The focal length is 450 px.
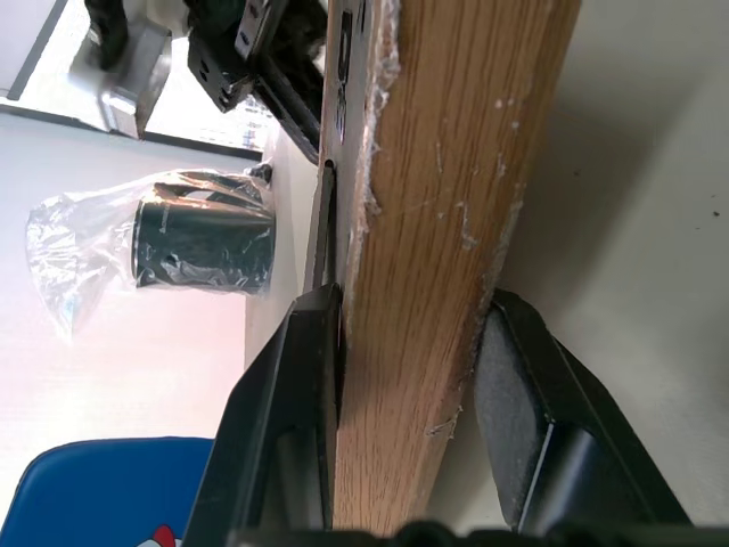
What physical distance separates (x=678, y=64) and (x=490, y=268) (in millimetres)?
64

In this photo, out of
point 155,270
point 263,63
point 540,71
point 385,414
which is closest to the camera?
point 540,71

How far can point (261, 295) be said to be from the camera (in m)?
0.47

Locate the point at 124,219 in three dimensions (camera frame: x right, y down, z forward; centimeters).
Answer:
(-21.6, -5.0, 40.2)

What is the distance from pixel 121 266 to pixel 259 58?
11.49 inches

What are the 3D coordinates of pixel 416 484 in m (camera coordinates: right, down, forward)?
(0.014, 0.055, 0.118)

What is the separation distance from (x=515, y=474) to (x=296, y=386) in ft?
0.12

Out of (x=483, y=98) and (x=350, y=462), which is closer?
(x=483, y=98)

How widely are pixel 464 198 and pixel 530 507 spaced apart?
1.92 inches

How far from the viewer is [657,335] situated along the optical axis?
8.3 cm

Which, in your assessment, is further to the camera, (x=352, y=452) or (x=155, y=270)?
(x=155, y=270)

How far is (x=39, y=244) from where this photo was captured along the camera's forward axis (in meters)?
0.44

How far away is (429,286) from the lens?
7.7 centimetres

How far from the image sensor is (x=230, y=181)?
447 millimetres

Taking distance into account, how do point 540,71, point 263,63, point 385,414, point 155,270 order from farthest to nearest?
point 155,270 → point 263,63 → point 385,414 → point 540,71

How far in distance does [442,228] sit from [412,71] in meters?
0.02

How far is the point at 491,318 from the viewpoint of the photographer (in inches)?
3.23

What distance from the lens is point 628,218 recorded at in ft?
0.30

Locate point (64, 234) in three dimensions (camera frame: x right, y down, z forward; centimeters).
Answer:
(-29.2, -4.0, 43.4)

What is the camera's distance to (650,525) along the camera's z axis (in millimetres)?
57

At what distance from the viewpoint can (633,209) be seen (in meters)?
0.09

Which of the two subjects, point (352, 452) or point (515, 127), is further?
point (352, 452)

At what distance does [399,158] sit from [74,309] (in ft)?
1.54
